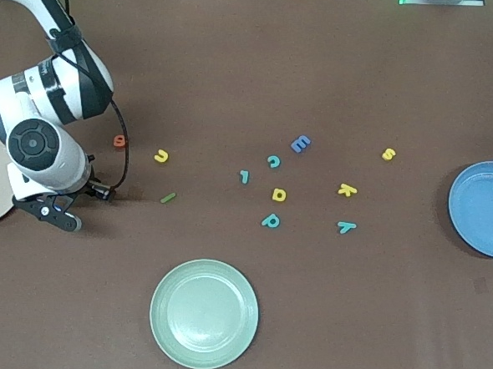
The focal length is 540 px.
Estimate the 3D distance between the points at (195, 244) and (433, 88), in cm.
61.6
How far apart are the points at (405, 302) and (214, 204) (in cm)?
41.3
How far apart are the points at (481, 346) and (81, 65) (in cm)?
86.4
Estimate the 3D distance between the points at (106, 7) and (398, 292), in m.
0.887
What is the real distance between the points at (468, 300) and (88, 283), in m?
0.726
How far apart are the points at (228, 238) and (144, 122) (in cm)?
30.8
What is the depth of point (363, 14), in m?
1.247
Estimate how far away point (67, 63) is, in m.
0.786
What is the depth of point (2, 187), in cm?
110.2
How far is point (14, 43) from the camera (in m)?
1.223
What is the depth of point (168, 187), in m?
1.113
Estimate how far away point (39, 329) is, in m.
1.020
